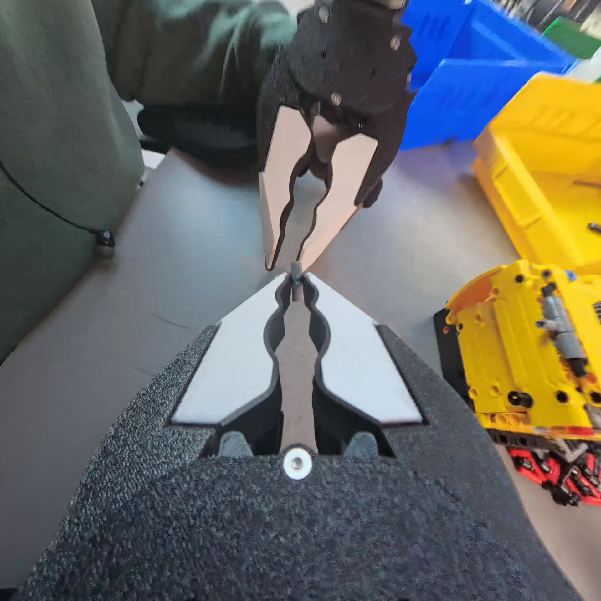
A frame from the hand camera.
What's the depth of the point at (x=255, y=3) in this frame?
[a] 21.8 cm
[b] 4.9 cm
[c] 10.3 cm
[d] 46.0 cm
a
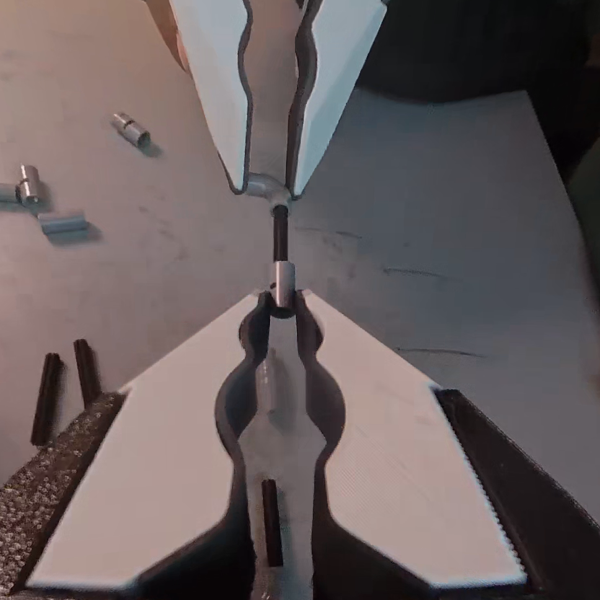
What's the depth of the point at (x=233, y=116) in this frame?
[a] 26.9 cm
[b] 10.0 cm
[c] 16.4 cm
c
